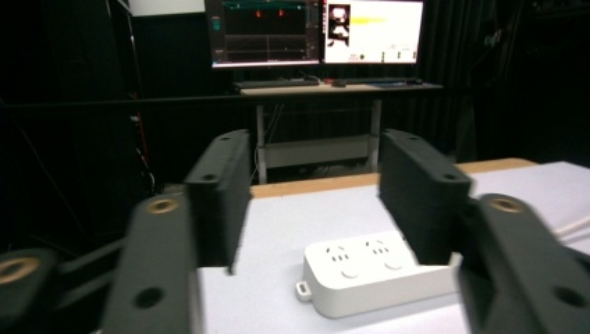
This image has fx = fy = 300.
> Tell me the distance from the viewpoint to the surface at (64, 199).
Around 1.2 m
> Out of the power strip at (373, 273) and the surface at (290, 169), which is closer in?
The power strip at (373, 273)
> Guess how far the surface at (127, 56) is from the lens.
Around 1.8 m
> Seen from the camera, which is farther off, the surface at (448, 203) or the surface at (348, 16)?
The surface at (348, 16)
